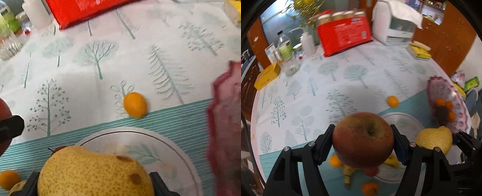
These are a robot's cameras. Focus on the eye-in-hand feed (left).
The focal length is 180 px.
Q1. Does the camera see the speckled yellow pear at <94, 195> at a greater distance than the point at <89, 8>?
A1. No

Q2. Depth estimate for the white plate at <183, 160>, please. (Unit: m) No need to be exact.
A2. Somewhere near 0.20m.

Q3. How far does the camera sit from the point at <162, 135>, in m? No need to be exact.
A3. Maybe 0.22m.

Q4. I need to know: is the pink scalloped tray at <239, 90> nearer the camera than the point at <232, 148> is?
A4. No

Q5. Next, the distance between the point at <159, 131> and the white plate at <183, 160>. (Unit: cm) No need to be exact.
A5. About 5cm, straight-line.

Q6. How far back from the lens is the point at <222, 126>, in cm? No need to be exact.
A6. About 16cm.

